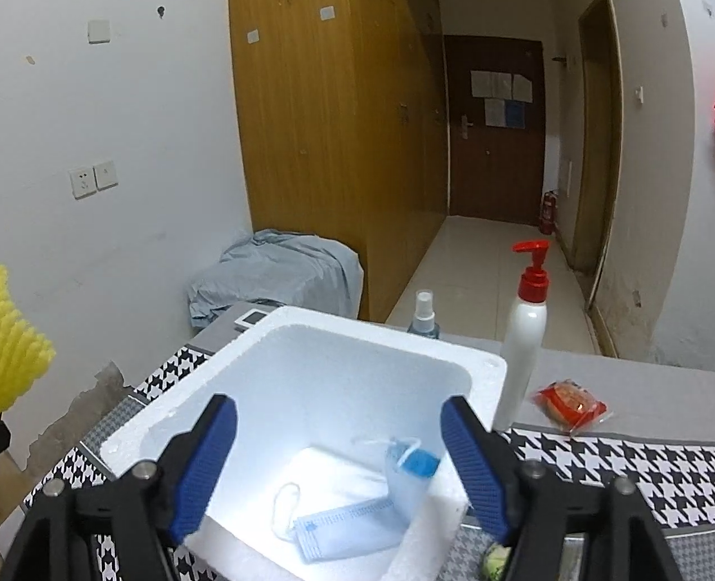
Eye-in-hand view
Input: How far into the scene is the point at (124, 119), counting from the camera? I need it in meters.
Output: 0.856 m.
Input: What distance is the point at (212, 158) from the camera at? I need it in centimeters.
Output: 129.1 cm.
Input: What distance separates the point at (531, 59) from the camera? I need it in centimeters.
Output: 259.7 cm.
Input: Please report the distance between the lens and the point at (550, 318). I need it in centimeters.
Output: 184.8 cm.
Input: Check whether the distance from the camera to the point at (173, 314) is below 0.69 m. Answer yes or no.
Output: No.
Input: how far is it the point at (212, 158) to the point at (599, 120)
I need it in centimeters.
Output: 251.1 cm.
